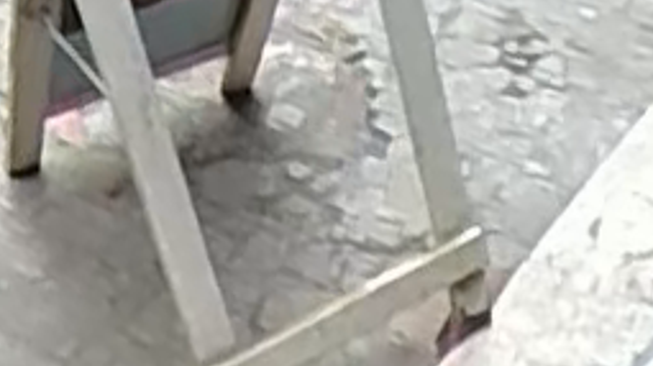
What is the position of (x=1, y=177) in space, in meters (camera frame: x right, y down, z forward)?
(-0.363, -0.007, 1.739)

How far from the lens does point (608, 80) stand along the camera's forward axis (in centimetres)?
186.5

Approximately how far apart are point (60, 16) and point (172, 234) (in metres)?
0.224

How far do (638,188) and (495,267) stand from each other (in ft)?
0.642

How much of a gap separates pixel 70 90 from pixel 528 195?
523 millimetres

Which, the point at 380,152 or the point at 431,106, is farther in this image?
the point at 380,152

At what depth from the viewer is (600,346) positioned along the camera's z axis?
156.8 centimetres

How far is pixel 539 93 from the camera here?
1824 millimetres

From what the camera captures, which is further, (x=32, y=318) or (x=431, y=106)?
(x=32, y=318)

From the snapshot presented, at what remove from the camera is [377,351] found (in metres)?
1.615

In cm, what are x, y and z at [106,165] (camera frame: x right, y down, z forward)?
(-24.8, -2.1, 174.4)

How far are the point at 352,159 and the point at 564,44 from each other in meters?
0.325

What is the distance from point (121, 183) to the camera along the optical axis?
1.733 meters

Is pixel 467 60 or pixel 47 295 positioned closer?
pixel 47 295

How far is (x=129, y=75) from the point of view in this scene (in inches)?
53.36

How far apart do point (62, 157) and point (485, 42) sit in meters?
0.548

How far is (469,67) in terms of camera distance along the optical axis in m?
1.846

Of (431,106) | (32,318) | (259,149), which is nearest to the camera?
(431,106)

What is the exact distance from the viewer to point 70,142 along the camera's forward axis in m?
1.818

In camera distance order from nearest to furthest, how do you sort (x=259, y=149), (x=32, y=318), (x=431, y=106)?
(x=431, y=106)
(x=32, y=318)
(x=259, y=149)

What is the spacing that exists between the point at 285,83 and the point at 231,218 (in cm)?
21.5

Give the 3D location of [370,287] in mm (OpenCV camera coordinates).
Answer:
(45, 108, 1587)

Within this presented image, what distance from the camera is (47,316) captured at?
5.344ft
